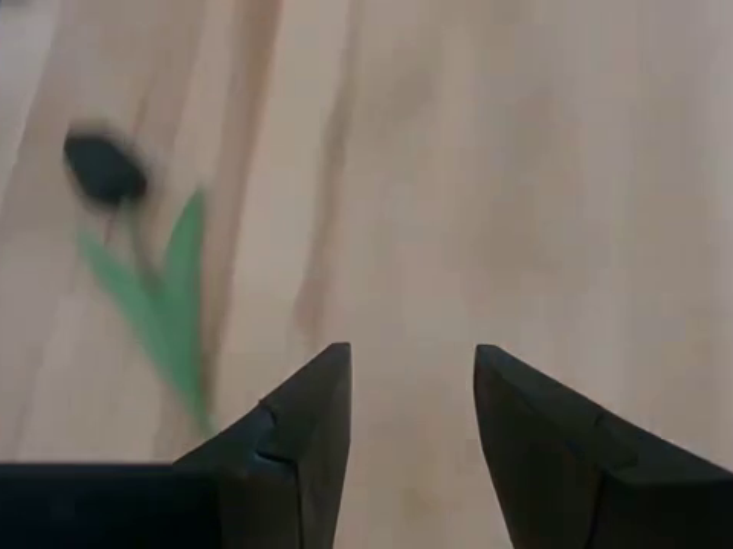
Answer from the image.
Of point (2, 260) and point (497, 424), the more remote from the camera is point (2, 260).
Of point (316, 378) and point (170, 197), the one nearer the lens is point (316, 378).
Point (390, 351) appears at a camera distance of 23.6 cm.
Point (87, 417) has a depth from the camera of 24.3 cm.
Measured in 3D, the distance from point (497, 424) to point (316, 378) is 3.5 cm.
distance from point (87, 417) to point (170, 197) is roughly 12.0 cm
